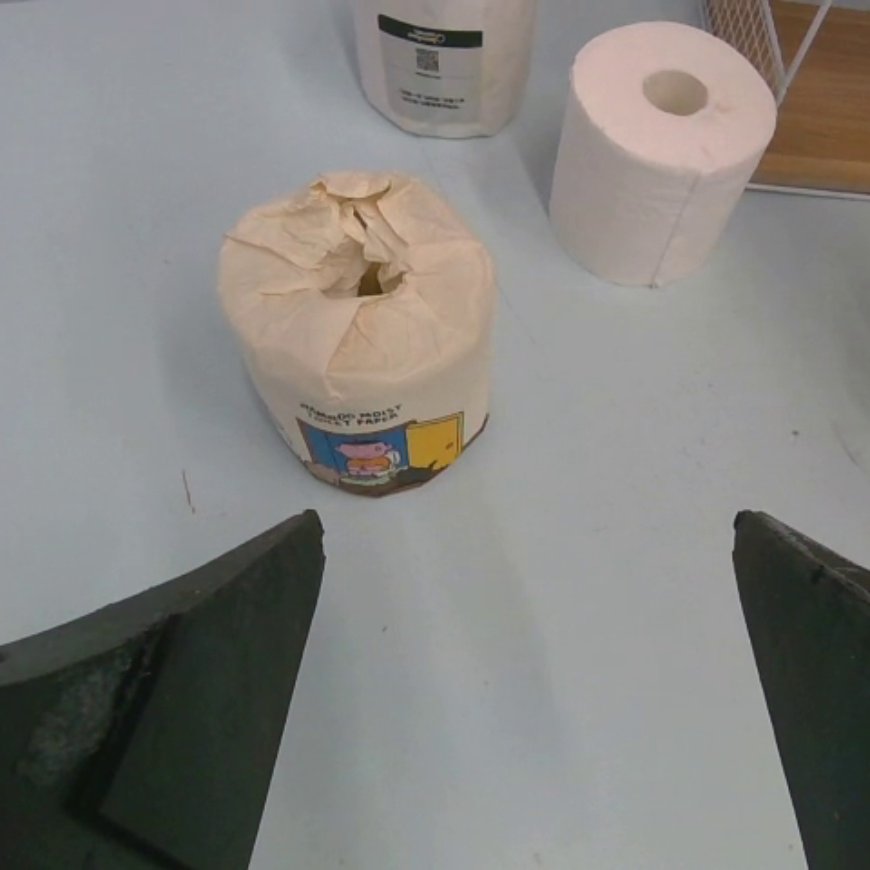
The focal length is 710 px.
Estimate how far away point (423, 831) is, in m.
0.311
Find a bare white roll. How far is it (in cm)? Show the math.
Position in the image: (658, 154)
Opposite edges: (560, 138), (755, 171)
Size in pixels = √((755 - 560)² + (171 - 138)²) = 198 px
Actual size ≈ 10.7 cm
Distance from the camera = focal length · actual size / size in pixels = 710 · 10.7 / 198 = 38.4 cm
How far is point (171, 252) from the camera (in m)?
0.412
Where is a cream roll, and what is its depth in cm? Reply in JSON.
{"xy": [361, 336], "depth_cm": 27.6}
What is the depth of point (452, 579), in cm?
35.6
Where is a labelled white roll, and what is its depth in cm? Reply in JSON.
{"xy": [441, 64], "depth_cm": 41.9}
